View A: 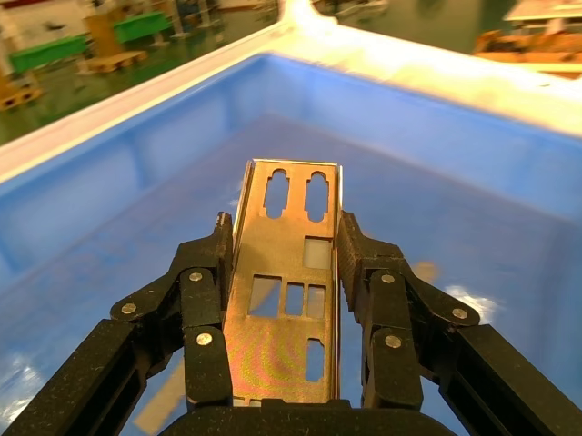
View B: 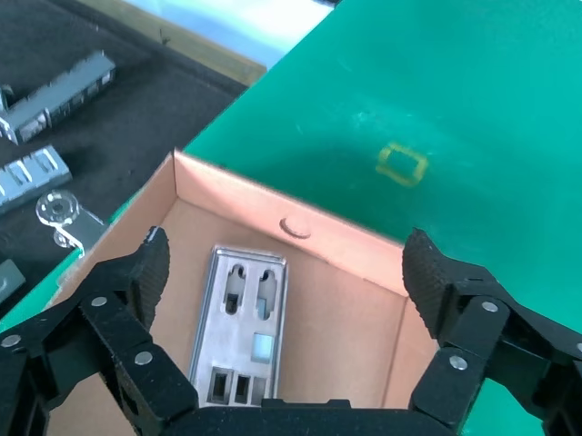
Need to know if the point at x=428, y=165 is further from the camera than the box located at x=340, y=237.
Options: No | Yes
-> Yes
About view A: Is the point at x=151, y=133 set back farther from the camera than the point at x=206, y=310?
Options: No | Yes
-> Yes
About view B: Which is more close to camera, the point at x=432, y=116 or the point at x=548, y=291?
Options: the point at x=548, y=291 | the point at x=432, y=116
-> the point at x=548, y=291
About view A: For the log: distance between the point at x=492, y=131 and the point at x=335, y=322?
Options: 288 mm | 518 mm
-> 288 mm
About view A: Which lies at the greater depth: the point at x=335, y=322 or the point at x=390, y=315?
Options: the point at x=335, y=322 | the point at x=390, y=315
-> the point at x=335, y=322
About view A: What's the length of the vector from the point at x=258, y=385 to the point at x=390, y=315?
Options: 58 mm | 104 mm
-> 58 mm
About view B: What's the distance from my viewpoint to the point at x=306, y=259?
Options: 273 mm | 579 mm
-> 273 mm
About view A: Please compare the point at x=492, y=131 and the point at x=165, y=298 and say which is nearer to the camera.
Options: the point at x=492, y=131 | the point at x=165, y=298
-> the point at x=165, y=298
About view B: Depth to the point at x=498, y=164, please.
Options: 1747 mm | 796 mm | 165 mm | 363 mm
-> 363 mm
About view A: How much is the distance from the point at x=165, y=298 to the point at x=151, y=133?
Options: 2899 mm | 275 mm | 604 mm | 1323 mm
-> 275 mm
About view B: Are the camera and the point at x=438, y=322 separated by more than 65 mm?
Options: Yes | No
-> Yes
